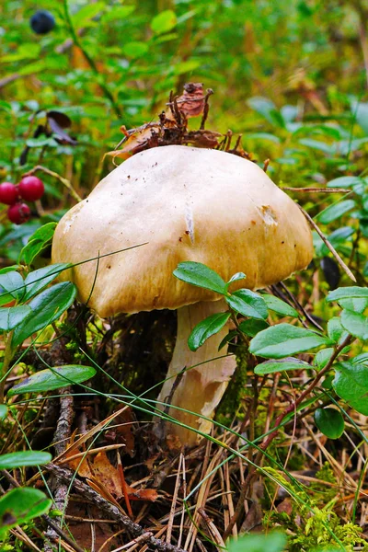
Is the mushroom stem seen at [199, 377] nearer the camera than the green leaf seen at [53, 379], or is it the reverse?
The green leaf.
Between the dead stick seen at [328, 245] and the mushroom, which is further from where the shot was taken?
The dead stick.
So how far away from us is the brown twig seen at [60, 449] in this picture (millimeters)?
217 millimetres.
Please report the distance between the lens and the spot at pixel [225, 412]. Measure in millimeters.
263 millimetres.
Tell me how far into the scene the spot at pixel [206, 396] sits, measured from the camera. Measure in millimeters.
239 millimetres.
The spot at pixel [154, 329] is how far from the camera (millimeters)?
266 millimetres.
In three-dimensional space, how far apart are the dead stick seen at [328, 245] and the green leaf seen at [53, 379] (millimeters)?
105 millimetres.
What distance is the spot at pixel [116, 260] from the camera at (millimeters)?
209 millimetres.
